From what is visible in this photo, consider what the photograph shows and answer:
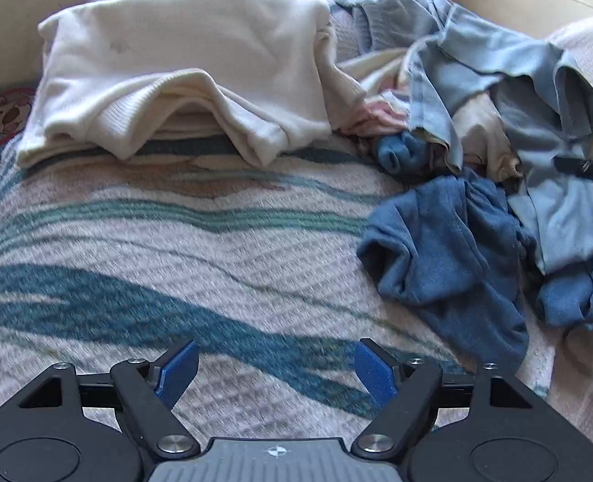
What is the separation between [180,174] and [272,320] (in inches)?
5.01

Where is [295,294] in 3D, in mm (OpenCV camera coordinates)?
(-1, 34, 217)

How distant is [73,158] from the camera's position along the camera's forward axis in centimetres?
20.6

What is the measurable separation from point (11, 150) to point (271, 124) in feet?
0.768

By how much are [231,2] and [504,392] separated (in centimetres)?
36.1

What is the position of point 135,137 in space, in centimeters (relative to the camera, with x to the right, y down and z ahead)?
(-11.4, -7.7, 21.9)

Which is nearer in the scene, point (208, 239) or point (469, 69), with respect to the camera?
point (208, 239)

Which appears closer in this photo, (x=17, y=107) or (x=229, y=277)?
(x=229, y=277)

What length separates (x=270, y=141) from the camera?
0.256 meters

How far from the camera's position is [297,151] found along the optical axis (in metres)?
0.294

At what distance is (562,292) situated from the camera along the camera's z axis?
26.6 centimetres

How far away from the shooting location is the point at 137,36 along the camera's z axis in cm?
25.2

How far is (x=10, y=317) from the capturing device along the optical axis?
0.489ft

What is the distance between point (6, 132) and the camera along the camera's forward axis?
40.6cm

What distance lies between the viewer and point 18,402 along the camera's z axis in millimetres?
58

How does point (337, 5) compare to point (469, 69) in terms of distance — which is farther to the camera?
point (337, 5)

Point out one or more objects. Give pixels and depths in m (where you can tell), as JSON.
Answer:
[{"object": "cream garment", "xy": [184, 64]}, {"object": "striped blanket", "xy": [194, 251], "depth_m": 0.203}]

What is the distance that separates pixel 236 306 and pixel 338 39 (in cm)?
34.6
